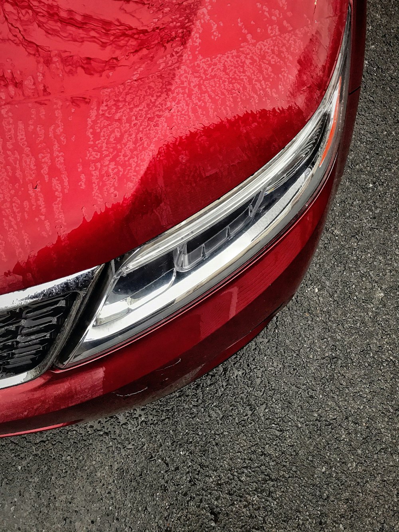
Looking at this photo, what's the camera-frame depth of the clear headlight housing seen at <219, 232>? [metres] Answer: about 1.191 m
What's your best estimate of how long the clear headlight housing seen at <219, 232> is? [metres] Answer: about 0.740 m
